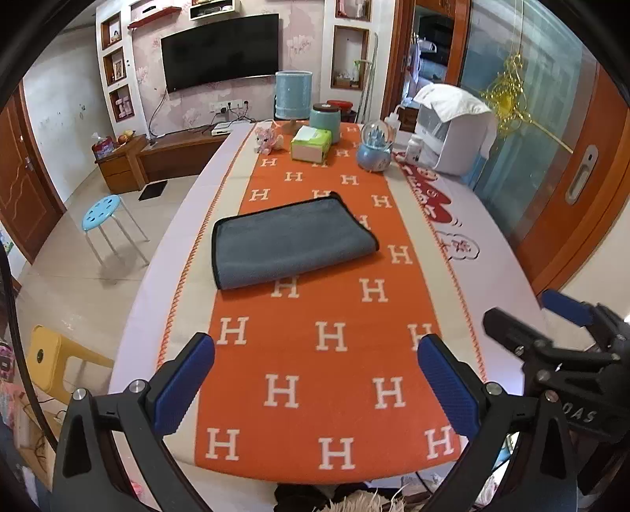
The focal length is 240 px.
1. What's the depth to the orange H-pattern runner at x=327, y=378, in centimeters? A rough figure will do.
31 centimeters.
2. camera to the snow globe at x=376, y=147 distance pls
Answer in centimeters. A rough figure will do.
61 centimeters.
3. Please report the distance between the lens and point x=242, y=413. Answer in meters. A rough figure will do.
0.27 meters.
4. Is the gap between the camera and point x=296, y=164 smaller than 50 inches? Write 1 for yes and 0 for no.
1
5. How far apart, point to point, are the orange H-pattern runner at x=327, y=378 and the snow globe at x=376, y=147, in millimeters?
595 millimeters.
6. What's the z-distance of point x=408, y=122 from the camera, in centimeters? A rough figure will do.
153 centimeters.
